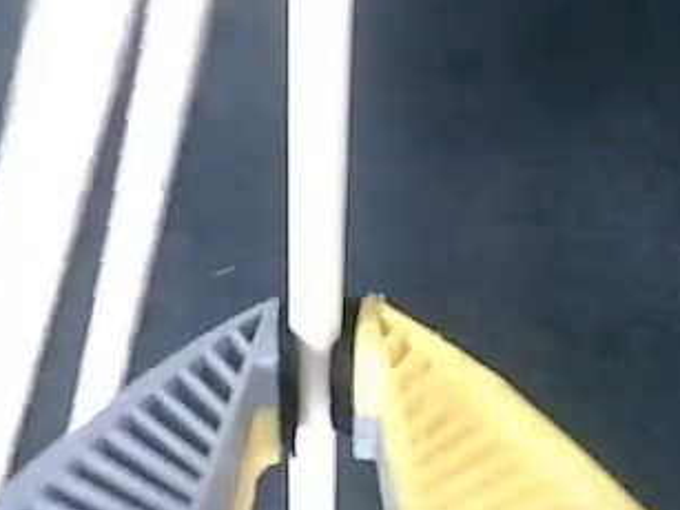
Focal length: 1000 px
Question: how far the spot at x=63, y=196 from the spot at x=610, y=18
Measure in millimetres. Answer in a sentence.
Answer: Measured in 3D, the distance from the spot at x=63, y=196 to the spot at x=610, y=18 is 85 millimetres.

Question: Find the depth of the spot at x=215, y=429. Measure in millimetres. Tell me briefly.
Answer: The depth of the spot at x=215, y=429 is 110 millimetres.

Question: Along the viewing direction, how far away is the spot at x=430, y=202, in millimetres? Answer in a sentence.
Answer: The range from the camera to the spot at x=430, y=202 is 152 millimetres.

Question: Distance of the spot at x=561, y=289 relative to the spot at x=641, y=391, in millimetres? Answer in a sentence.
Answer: In the real scene, the spot at x=641, y=391 and the spot at x=561, y=289 are separated by 23 millimetres, point to point.

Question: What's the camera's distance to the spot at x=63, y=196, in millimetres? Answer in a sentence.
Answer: From where the picture was taken, the spot at x=63, y=196 is about 153 millimetres away.

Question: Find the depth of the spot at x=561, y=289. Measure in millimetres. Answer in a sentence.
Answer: From the viewpoint of this photo, the spot at x=561, y=289 is 158 millimetres away.

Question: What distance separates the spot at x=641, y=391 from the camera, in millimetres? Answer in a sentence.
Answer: The spot at x=641, y=391 appears at a camera distance of 165 millimetres.

